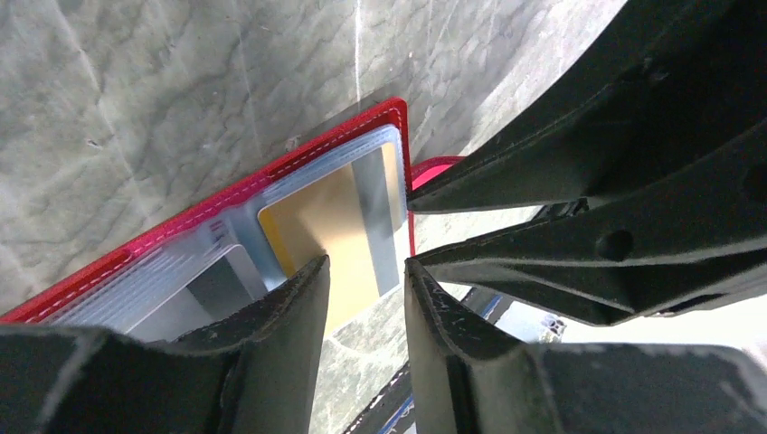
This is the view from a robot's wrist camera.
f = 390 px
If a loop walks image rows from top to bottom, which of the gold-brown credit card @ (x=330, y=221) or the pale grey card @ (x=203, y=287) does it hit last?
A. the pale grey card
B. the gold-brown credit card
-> A.
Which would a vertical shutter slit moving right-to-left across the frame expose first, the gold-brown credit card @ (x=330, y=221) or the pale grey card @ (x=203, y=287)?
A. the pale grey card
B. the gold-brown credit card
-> B.
